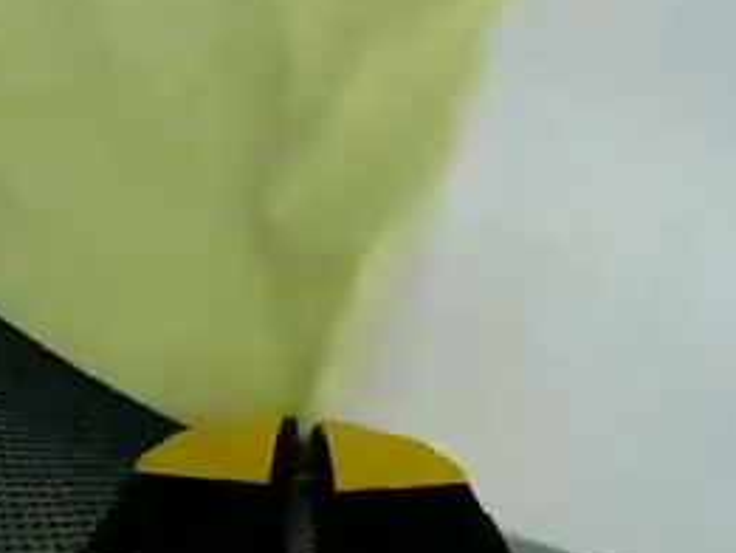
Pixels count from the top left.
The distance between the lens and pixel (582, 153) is 148 mm.
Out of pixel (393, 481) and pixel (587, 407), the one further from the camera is pixel (587, 407).
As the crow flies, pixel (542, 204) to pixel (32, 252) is 136 mm.
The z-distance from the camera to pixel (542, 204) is 147 mm.
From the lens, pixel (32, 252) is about 143 mm away.
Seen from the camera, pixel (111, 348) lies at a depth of 139 mm.
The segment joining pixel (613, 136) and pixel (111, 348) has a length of 141 mm.
